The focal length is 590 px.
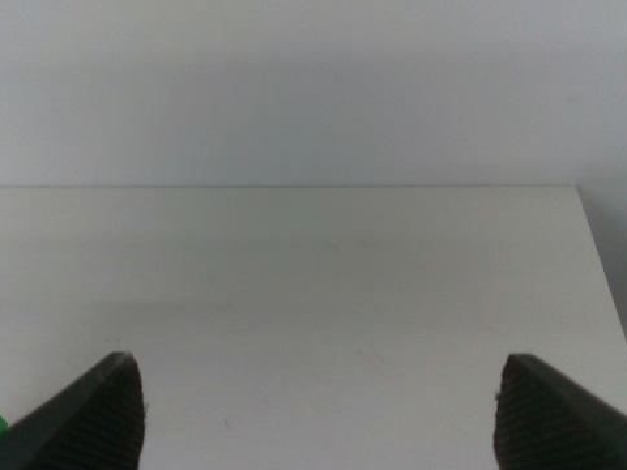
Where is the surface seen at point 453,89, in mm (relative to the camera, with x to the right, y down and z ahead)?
(135, -141, 582)

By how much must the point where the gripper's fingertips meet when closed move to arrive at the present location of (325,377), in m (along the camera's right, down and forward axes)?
(0.010, 0.092, 0.395)

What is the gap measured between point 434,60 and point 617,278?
404 mm

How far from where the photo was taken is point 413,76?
1.881 ft

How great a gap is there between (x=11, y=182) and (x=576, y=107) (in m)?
0.64

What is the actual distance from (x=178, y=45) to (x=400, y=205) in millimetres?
286

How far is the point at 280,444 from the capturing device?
476 millimetres

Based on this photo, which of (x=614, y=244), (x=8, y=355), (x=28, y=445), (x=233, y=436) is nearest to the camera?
(x=28, y=445)

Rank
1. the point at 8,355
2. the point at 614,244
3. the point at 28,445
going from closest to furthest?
the point at 28,445 → the point at 8,355 → the point at 614,244

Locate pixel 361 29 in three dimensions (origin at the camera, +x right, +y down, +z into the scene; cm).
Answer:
(4.3, -18.6, 54.0)

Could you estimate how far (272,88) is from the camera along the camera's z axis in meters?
0.59

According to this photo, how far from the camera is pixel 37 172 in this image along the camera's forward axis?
69.4 cm

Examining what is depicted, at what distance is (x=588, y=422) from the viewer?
3.57 inches

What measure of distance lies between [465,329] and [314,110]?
0.26 m

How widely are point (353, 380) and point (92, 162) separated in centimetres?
39.6

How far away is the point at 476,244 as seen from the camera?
0.61 metres

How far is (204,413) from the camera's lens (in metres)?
0.50

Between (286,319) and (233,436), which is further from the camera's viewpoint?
(286,319)

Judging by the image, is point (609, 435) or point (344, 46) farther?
point (344, 46)

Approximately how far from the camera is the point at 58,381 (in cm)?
52.7

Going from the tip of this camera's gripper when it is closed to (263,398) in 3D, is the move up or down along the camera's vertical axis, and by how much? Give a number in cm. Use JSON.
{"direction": "down", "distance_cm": 10.8}

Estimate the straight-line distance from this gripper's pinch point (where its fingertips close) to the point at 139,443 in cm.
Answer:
3.6

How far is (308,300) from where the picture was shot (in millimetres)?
573

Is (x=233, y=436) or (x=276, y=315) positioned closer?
(x=233, y=436)

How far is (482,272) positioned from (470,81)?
7.22 inches

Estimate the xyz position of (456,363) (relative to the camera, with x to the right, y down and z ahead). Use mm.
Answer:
(123, 111, 517)

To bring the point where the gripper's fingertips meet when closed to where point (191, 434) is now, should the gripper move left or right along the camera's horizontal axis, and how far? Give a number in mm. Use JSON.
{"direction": "left", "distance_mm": 102}
